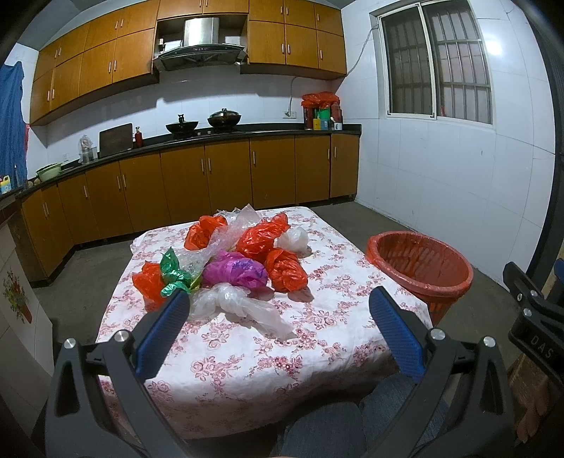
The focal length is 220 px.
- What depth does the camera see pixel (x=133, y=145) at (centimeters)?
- I'd estimate 169.8 centimeters.
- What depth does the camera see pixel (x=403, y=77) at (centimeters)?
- Somewhere near 144.4 centimeters.
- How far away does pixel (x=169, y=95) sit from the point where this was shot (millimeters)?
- It's roughly 1678 millimeters from the lens.
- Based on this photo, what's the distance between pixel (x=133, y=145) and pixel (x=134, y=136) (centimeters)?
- It's about 10.9 centimeters.
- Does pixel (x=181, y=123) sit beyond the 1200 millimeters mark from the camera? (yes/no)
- Yes
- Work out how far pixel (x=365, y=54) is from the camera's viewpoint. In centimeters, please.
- 152.0 centimeters from the camera.
